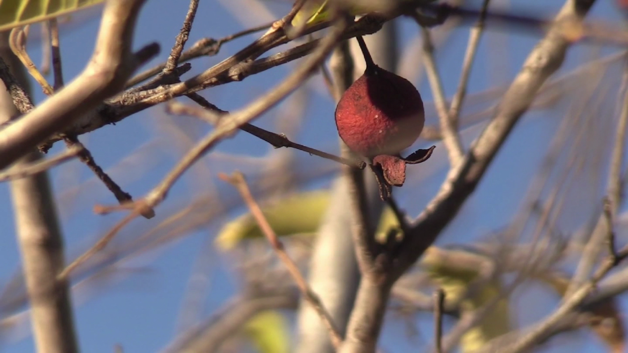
**Question:** How long is the bare branch near x=260, y=133, as best you can tell?
**Answer:** About 9.1 centimeters.

**Question:** What's the z-distance of the fruit stem from the camera?
**Answer:** About 49.1 centimeters.

**Question:** Confirm or deny: the red fruit near x=382, y=121 is wider than 2 centimeters. True or false?
**Answer:** True.

